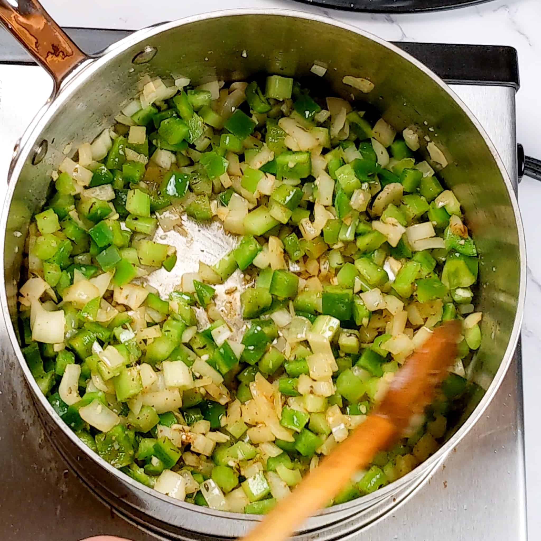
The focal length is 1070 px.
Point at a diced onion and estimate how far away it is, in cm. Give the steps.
Pixel: (70, 384)
Opposite edges: (68, 405), (73, 363)
Size in pixels = sqrt((73 - 68)^2 + (405 - 363)^2) = 42 px
Physical size ≈ 1.9 cm
Depth = focal length * physical size / size in pixels = 1070 * 1.9 / 42 = 48.4 cm
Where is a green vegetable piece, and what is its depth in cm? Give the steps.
Pixel: (116, 446)
Opposite edges: (108, 432), (125, 465)
Size in pixels = sqrt((125 - 108)^2 + (465 - 432)^2) = 37 px
Physical size ≈ 1.7 cm
Depth = focal length * physical size / size in pixels = 1070 * 1.7 / 37 = 49.2 cm
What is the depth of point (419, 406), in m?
0.483
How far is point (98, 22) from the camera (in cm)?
55.8
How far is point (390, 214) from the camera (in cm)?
52.0
